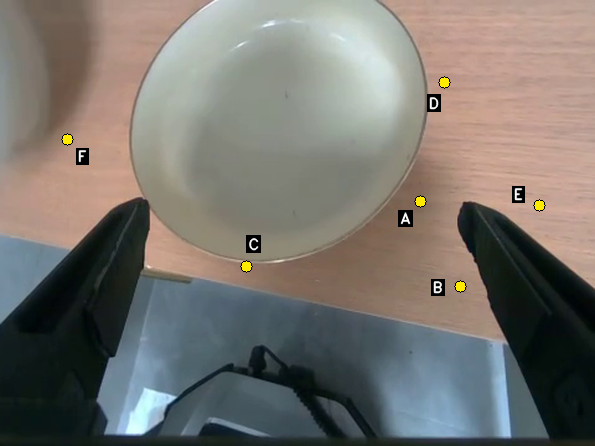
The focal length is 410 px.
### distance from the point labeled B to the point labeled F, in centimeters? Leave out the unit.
24.6

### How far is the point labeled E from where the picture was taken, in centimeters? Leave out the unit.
18.8

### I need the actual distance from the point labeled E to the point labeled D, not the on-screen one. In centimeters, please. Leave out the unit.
7.8

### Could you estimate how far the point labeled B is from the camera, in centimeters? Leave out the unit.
18.5

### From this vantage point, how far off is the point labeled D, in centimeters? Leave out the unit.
21.4

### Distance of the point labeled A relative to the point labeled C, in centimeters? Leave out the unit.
9.2

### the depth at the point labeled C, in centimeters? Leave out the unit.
20.6

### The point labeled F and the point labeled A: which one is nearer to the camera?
point labeled A

